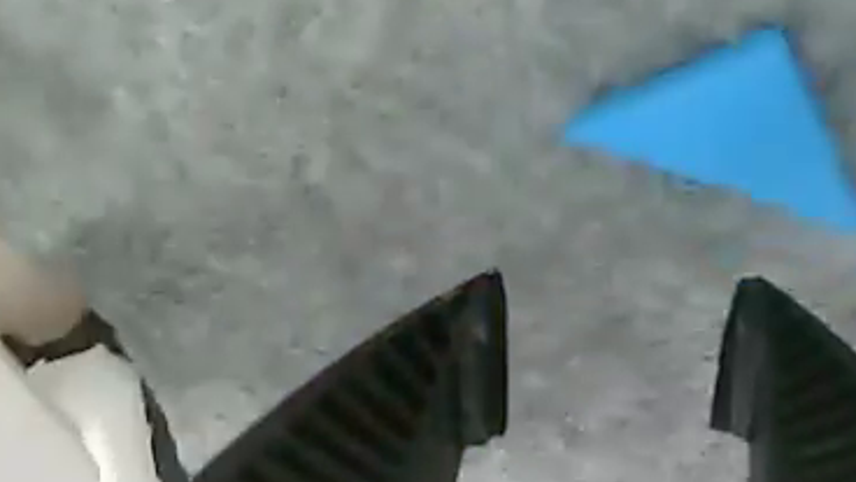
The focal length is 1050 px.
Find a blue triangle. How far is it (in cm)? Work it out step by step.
Position in the image: (733, 119)
Edge pixels: (714, 185), (765, 28)
Apparent span = √((765 − 714)² + (185 − 28)²) = 165 px
Real span ≈ 2.5 cm
Distance from the camera = focal length × real span / apparent span = 1050 × 2.5 / 165 = 15.9 cm
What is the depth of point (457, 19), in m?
0.156
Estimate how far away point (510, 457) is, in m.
0.194
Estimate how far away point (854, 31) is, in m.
0.149
